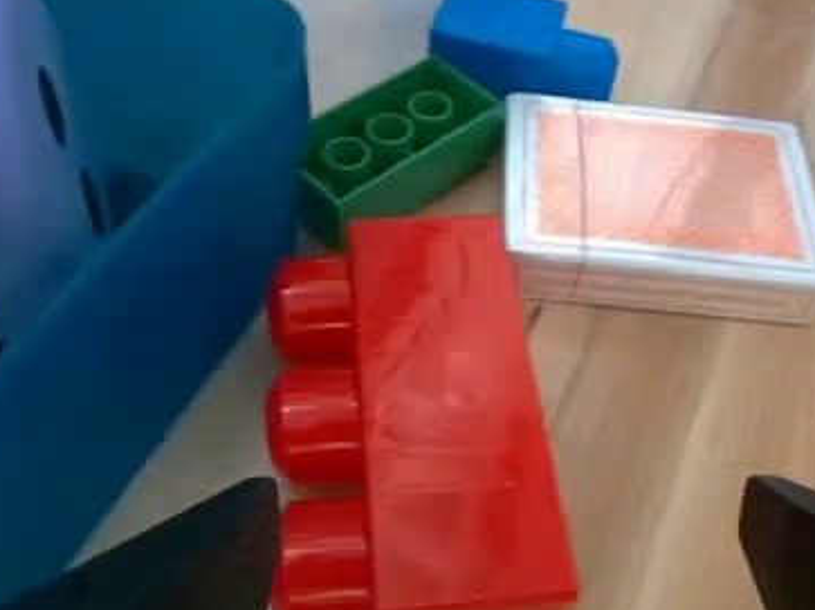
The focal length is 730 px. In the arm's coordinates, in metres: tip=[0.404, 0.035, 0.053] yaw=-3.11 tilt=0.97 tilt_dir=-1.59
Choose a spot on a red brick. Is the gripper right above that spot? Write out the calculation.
Red brick: at (416, 492)
Going straight down, the gripper lands at: (502, 581)
Gap right in the picture: about -0.016 m
Gap up in the picture: about 0.018 m
Picture right, in the arm's axes = (cos(yaw), sin(yaw)) = (cos(-3.11), sin(-3.11)) = (-1.000, -0.032)
Picture up, in the arm's axes = (-sin(yaw), cos(yaw)) = (0.032, -1.000)
Move = gap right * picture right + gap up * picture up = -0.016 * (-1.000, -0.032) + 0.018 * (0.032, -1.000) = (0.017, -0.017) m
New position = tip + move = (0.404, 0.035) + (0.017, -0.017) = (0.421, 0.018) m
Length of the move = sqrt(0.017^2 + (-0.017)^2) = 0.024 m
Lined up (within 0.02 m)? 0.024 >= 0.02, so no
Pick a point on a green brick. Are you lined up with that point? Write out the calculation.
Green brick: at (403, 140)
Going straight down, the gripper lands at: (502, 581)
Gap right in the picture: about -0.023 m
Gap up in the picture: about 0.129 m
Picture right, in the arm's axes = (cos(yaw), sin(yaw)) = (cos(-3.11), sin(-3.11)) = (-1.000, -0.032)
Picture up, in the arm's axes = (-sin(yaw), cos(yaw)) = (0.032, -1.000)
Move = gap right * picture right + gap up * picture up = -0.023 * (-1.000, -0.032) + 0.129 * (0.032, -1.000) = (0.027, -0.128) m
New position = tip + move = (0.404, 0.035) + (0.027, -0.128) = (0.431, -0.093) m
Length of the move = sqrt(0.027^2 + (-0.128)^2) = 0.131 m
Lined up (within 0.02 m)? 0.131 >= 0.02, so no
